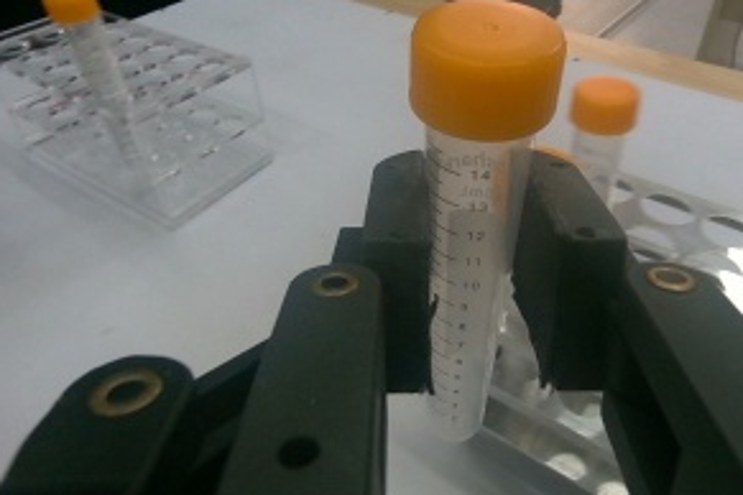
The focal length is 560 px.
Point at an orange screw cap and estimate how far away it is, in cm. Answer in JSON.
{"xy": [606, 95], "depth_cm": 17.0}
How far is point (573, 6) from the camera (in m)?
2.440
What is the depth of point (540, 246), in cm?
8.4
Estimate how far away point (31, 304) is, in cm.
27.3
